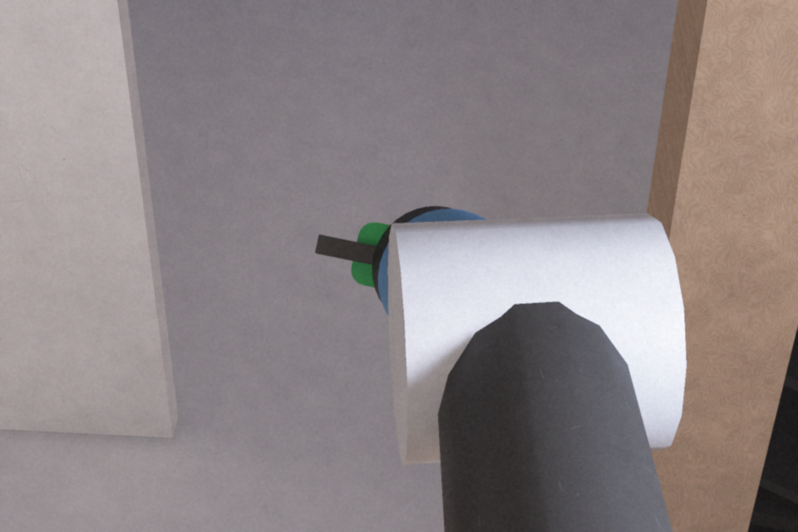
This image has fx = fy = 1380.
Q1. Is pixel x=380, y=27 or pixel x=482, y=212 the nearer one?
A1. pixel x=482, y=212

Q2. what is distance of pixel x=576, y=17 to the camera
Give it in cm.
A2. 313 cm

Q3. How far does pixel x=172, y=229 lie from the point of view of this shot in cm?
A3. 247 cm

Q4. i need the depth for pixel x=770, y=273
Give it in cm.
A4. 120 cm

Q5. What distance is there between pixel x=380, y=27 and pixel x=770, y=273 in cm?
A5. 199 cm

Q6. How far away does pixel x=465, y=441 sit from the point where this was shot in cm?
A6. 43 cm

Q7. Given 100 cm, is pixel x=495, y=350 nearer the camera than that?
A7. yes

